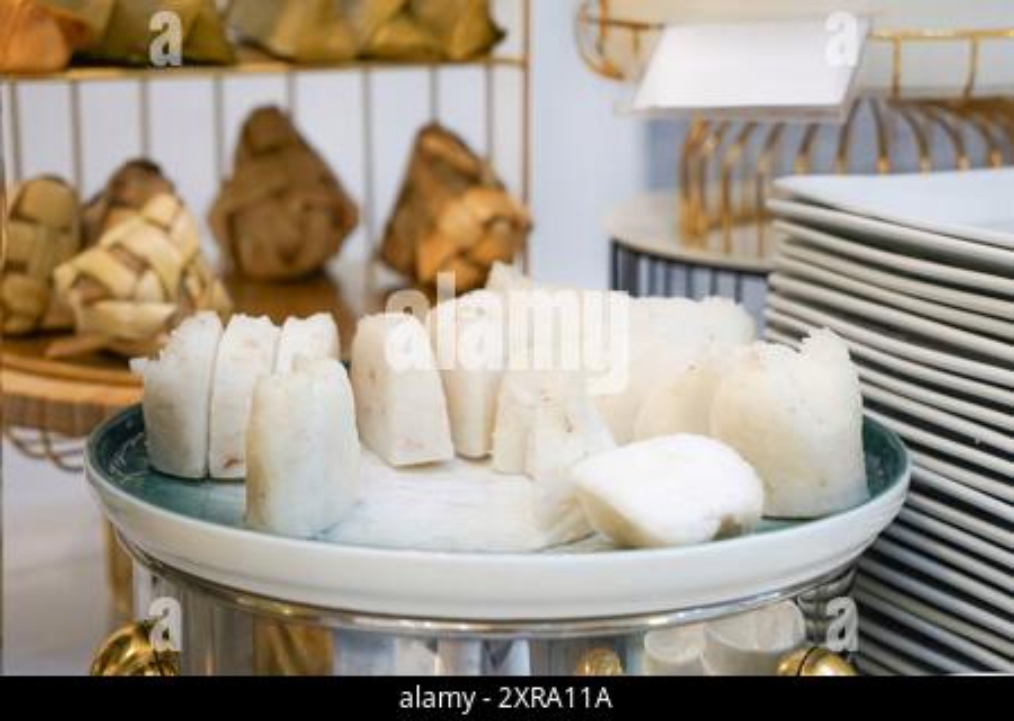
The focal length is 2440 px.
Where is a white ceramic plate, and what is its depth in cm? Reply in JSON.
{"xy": [472, 571], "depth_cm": 90.4}
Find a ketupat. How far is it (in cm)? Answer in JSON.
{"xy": [796, 424], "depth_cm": 99.1}
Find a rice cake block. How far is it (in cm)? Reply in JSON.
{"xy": [670, 492], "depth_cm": 93.4}
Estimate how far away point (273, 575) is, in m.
0.920
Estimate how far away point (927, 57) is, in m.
1.367
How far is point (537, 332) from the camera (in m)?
1.033
